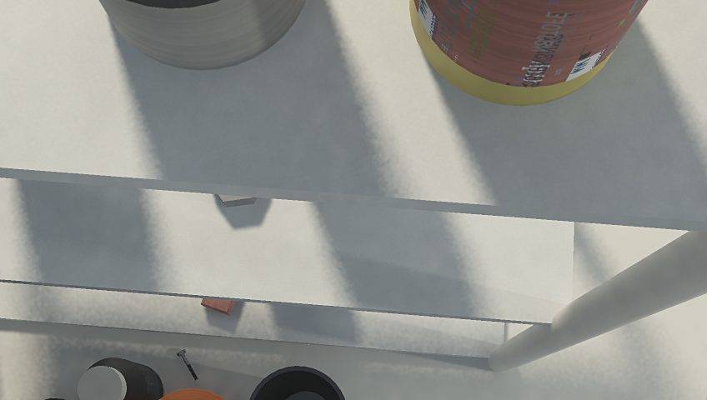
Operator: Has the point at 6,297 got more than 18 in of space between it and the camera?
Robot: yes
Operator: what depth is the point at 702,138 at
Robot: 10 in
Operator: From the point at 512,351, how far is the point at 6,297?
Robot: 16 in
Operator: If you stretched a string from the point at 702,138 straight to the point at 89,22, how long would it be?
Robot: 7 in
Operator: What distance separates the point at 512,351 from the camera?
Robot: 25 in
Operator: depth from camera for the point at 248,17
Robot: 9 in
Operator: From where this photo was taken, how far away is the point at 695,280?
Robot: 11 in
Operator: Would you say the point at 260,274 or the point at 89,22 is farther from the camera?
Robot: the point at 260,274
